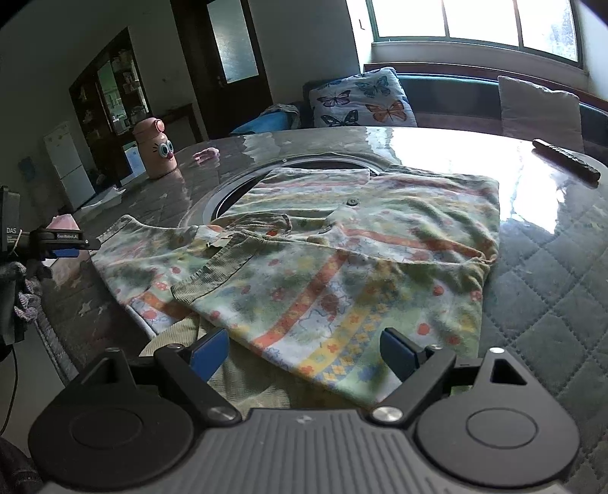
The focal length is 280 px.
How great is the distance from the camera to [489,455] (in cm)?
3.5

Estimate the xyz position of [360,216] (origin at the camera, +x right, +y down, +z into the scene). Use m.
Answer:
(0.059, -0.048, 0.289)

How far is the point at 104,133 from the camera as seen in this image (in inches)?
130.77

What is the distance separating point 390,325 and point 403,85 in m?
1.839

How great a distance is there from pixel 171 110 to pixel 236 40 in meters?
1.023

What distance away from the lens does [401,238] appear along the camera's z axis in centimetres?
24.3

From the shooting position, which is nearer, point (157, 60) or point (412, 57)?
point (412, 57)

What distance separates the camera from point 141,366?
0.247 ft

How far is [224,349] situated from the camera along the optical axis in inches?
4.88

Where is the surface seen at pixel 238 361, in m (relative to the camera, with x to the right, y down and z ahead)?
(-0.041, 0.063, 0.169)

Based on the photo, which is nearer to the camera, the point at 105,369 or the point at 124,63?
the point at 105,369

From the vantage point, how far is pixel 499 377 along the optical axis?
0.223 ft

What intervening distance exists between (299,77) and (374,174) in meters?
1.971

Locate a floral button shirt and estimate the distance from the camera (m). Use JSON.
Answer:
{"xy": [342, 257], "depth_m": 0.219}

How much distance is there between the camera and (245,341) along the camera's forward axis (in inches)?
6.80

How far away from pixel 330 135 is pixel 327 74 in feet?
5.384

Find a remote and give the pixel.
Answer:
(566, 164)

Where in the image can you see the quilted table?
[550, 303]

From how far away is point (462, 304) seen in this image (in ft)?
0.538

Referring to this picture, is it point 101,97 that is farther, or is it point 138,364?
point 101,97

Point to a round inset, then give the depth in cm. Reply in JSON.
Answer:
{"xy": [236, 190], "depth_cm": 42.6}
